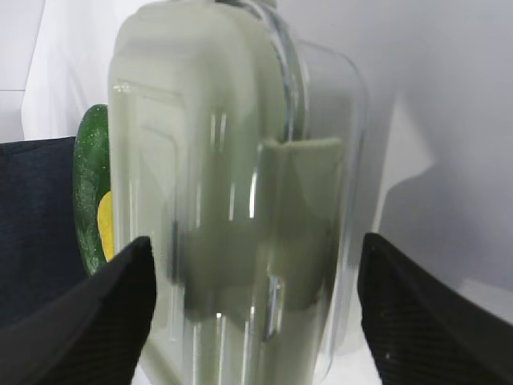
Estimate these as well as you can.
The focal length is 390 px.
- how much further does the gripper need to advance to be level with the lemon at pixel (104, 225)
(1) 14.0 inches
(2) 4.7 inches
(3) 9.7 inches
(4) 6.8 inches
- 2
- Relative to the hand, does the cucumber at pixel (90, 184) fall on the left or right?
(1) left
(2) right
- 1
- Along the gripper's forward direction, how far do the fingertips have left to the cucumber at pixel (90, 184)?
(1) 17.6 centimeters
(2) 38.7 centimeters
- 1
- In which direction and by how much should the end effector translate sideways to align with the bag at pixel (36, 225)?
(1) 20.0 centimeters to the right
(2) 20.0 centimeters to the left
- 2
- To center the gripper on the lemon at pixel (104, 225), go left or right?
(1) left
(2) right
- 1
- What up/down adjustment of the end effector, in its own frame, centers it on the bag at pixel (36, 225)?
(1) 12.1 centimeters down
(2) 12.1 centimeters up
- 1
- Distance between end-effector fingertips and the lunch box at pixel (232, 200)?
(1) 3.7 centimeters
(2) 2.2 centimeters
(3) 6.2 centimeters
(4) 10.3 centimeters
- 1
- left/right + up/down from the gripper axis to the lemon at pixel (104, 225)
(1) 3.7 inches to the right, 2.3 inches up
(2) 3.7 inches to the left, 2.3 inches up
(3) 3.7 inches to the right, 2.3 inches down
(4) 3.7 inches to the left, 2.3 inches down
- 4
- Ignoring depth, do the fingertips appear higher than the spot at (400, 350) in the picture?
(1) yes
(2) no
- 1
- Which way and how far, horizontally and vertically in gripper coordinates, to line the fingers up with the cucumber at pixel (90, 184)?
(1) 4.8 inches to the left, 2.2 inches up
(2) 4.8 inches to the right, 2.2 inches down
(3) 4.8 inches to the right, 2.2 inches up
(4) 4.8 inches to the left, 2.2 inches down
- 4
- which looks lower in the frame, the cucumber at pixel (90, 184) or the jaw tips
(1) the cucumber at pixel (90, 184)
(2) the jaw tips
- 2
